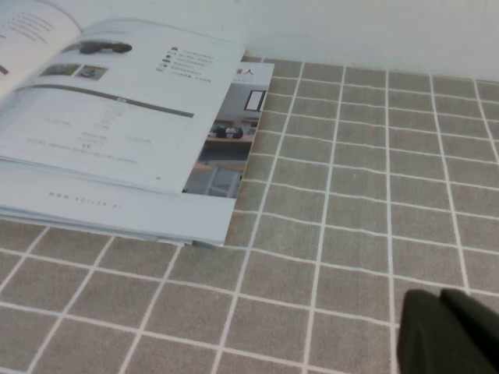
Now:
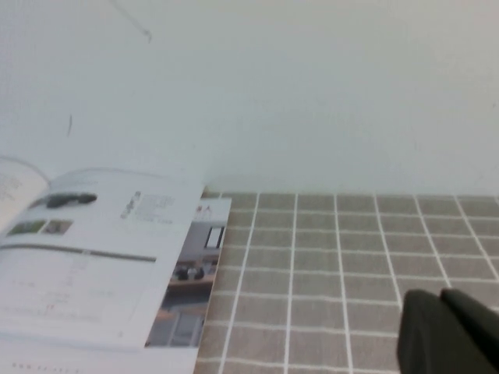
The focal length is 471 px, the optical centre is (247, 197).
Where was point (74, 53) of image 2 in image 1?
out of view
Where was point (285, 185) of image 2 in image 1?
[334, 56]
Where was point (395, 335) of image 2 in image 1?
[439, 210]
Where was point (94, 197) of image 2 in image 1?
[129, 47]
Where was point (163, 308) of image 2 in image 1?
[200, 161]
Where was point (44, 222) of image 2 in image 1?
[77, 66]
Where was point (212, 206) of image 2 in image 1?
[253, 70]
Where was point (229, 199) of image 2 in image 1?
[272, 65]
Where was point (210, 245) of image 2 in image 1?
[250, 108]
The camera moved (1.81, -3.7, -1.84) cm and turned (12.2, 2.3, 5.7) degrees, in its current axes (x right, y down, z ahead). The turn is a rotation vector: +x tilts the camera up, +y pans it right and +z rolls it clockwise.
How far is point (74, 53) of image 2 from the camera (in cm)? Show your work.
Match in image 1: out of view, so can't triangulate
Estimated depth: about 52.5 cm
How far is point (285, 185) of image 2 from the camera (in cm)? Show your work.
Match in image 1: (334, 56)
Lens distortion: small
Corrected for the turn = (334, 56) rotated by (-12.2, -2.3, -5.7) degrees = (303, 154)
Shift in y = 154 - 185 = -31 px
Pixels from centre = 154 - 197 = -43 px
Depth = (focal length * move down - pixels from centre * move ahead) / shift = (471 * (-3.7) - (-43) * (-1.84)) / (-31) = (-1742.7 - 79.12) / (-31) = -1821.82 / (-31) = 58.8 cm
